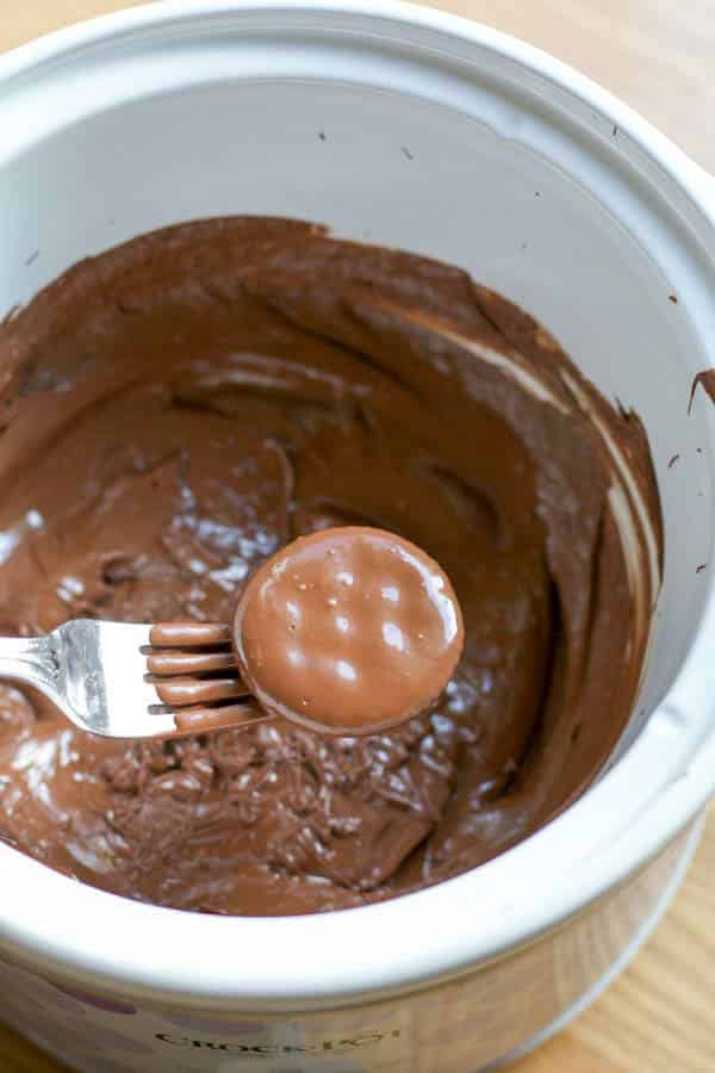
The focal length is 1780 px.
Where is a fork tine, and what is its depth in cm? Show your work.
Pixel: (199, 690)
Edges: (156, 693), (249, 690)
Apparent size = sqrt((249 - 156)^2 + (693 - 690)^2) = 93 px
Physical size: about 2.2 cm
Depth = focal length * physical size / apparent size = 1780 * 2.2 / 93 = 42.1 cm
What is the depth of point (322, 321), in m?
0.501
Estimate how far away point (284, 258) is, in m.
0.484
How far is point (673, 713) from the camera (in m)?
0.353
